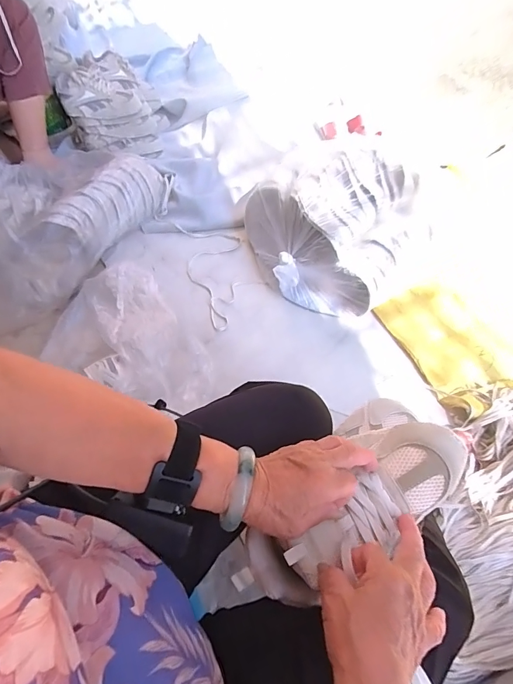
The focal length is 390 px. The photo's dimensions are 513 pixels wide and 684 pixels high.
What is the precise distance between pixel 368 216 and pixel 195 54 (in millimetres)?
1078

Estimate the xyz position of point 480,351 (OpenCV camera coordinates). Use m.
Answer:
(0.519, 0.022, 0.898)

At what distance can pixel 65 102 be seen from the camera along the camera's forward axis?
1068mm

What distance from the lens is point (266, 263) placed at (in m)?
0.971

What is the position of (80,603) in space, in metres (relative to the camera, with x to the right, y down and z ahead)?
(-0.112, 0.167, 0.247)

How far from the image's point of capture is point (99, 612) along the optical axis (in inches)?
9.76

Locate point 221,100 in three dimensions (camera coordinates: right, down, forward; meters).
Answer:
(-0.117, -0.813, 1.303)

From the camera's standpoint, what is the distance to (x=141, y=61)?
145.6cm

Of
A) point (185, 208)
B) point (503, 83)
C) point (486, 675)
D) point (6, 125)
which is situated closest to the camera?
point (486, 675)

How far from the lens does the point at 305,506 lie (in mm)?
307

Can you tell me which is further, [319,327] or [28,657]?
[319,327]

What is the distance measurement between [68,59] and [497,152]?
1357 mm

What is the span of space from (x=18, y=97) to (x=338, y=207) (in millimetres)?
855

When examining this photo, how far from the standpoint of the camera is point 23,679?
0.169m

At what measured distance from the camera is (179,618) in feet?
0.991

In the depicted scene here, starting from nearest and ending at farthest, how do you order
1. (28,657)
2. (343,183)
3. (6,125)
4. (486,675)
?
(28,657) < (486,675) < (343,183) < (6,125)

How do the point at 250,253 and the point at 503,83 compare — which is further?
the point at 503,83

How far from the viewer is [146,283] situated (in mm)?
844

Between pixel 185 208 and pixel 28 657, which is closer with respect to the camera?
pixel 28 657

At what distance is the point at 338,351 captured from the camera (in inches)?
36.07

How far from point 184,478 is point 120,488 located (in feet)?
0.160

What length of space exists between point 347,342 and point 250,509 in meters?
0.674

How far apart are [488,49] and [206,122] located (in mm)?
1373
